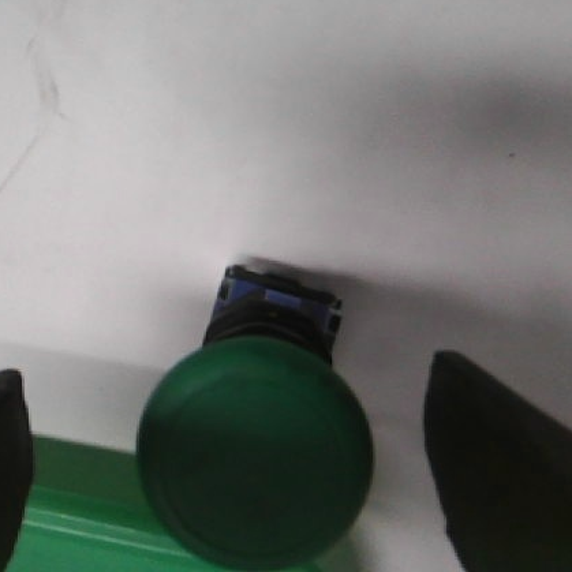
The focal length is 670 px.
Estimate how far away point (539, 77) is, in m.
0.173
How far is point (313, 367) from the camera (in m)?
0.109
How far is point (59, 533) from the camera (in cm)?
19.2
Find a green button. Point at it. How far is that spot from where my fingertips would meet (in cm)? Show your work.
Where the fingertips would meet: pixel (238, 413), depth ≈ 11.7 cm
Green button: pixel (257, 452), depth ≈ 10.9 cm
Forward = object depth - fingertip depth = 10.9 - 11.7 = -0.8 cm
Right of the fingertips ≈ 0.3 cm
Down from the fingertips ≈ 0.4 cm
Straight-line distance = sqrt(forward^2 + right^2 + down^2) = sqrt((-0.8)^2 + 0.3^2 + 0.4^2) = 0.9 cm
